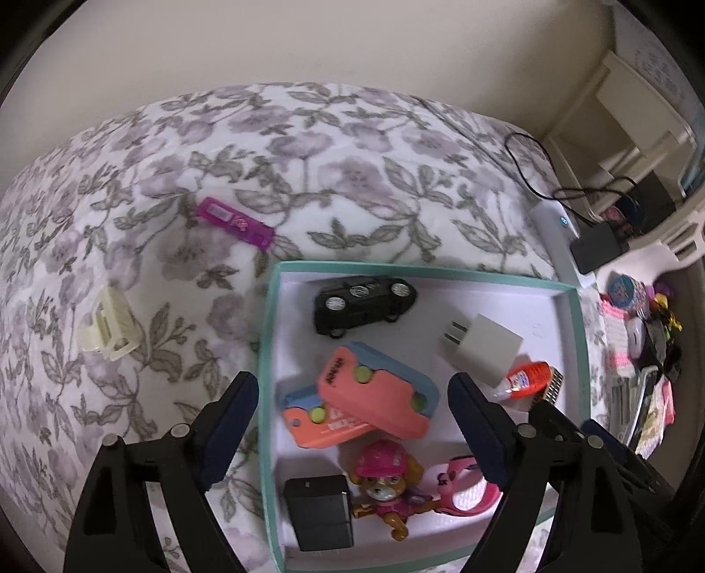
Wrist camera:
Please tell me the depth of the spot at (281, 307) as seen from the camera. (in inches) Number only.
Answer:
7.6
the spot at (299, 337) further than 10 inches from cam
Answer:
Nope.
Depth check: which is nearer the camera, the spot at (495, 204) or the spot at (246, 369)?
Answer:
spot at (246, 369)
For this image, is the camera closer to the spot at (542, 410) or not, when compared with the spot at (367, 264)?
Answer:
Yep.
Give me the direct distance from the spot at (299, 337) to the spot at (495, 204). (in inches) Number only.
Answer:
9.9
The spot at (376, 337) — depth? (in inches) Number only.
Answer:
7.8
